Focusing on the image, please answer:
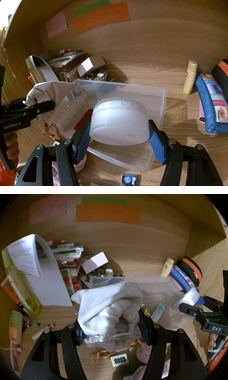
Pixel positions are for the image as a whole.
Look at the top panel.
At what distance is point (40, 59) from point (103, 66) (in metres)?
0.23

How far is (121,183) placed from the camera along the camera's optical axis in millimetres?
121

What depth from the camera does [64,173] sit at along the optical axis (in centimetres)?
4.1

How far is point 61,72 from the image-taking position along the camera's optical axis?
30.7 centimetres

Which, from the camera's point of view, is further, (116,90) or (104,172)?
(116,90)

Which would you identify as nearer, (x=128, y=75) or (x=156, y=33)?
(x=156, y=33)

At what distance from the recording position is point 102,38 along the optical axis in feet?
0.97

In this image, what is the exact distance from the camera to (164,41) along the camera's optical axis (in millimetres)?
230

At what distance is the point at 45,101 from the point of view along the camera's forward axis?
15.0cm

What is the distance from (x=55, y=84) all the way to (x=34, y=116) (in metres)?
0.07

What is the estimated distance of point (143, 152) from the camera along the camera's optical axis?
0.17 m

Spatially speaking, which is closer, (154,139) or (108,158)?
(154,139)

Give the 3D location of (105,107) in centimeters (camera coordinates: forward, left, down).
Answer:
(10.0, 0.8, 1.4)

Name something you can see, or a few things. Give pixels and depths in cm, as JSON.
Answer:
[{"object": "smooth frosted jar", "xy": [119, 121], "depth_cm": 8.6}]

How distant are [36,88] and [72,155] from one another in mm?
154

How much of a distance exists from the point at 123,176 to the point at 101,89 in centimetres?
21.4

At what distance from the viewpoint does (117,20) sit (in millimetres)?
242

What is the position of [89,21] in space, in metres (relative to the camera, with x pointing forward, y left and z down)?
(0.267, 0.086, -0.236)
